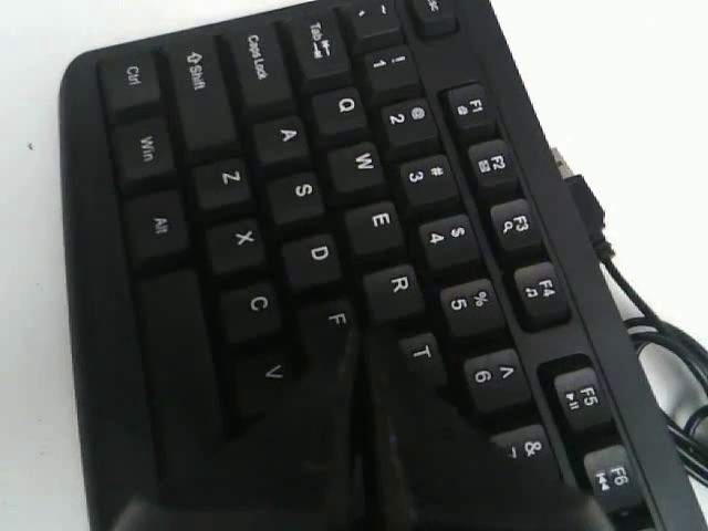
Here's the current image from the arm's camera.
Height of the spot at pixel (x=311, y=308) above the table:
2.2 cm.
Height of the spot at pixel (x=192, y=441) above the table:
2.0 cm.
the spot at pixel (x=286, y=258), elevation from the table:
2.3 cm.
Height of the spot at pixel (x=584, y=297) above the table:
2.2 cm.
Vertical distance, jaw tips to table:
4.0 cm.
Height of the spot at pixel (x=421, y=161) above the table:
2.4 cm.
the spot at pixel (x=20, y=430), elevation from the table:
0.0 cm.
